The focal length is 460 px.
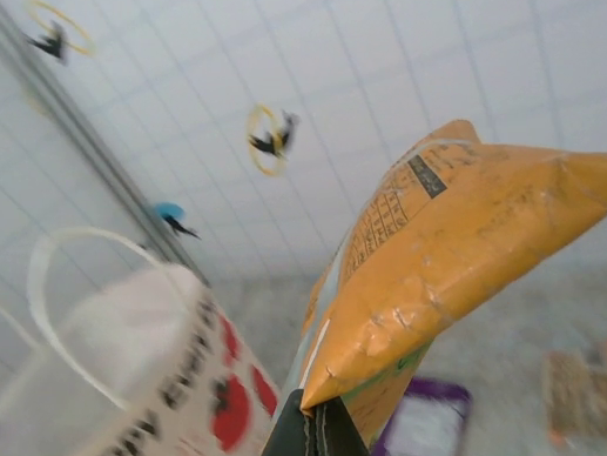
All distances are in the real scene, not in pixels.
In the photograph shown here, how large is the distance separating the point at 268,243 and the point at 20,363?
419mm

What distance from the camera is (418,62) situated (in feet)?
1.59

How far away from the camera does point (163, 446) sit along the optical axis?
0.28 meters

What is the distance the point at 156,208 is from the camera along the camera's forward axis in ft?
2.80

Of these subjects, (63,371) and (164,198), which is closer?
(63,371)

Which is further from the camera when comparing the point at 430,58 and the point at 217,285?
the point at 217,285

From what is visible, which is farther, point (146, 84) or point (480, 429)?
point (146, 84)

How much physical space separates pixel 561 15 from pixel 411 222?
42.5 cm

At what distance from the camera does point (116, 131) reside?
758 mm

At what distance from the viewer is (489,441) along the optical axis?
41.1 cm

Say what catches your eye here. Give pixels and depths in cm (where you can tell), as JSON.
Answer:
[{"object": "bag", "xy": [148, 363]}, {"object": "large orange packet", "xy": [465, 227], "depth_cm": 7.4}]

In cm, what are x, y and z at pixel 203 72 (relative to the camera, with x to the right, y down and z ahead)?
(-13.1, -20.4, 61.0)

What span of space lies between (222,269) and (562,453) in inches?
25.51

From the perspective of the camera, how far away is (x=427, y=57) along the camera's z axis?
478mm

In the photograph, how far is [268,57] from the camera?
0.56 metres

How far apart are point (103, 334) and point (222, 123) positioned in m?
0.34

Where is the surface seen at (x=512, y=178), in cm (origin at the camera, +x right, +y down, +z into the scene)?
(3.3, -0.8, 7.2)

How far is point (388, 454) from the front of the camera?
41.1cm
